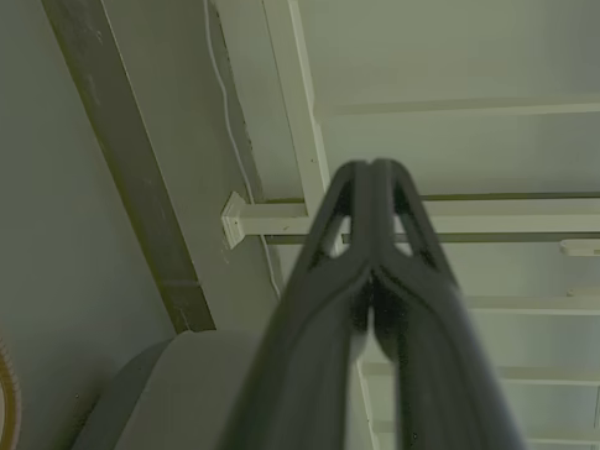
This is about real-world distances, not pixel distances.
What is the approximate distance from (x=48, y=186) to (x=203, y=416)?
12.14 inches

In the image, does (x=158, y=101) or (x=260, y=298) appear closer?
(x=158, y=101)

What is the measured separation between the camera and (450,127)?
1025 mm

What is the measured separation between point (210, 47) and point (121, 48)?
21.3 cm

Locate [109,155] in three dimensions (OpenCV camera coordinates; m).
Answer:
(-0.248, -0.093, 0.798)

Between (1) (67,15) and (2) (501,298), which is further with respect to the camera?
(2) (501,298)

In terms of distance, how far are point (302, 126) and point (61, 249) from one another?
352 millimetres

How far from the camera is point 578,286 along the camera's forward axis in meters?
1.142

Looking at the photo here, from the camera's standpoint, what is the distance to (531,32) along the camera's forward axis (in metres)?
0.930

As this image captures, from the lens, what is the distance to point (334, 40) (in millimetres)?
1009

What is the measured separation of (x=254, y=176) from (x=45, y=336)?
0.536 m

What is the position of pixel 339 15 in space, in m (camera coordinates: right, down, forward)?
(0.065, -0.353, 0.976)

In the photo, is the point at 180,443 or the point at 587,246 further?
the point at 587,246

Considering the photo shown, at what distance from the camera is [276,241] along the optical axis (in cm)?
123.6

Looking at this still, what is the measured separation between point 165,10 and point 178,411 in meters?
0.506

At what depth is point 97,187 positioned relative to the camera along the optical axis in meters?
0.789

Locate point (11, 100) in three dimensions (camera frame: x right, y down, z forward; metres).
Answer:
(-0.303, -0.132, 0.641)

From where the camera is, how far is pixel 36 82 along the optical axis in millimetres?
674

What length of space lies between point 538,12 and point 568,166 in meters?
0.277

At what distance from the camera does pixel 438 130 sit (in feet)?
3.381

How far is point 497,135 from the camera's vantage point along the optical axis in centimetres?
101.2
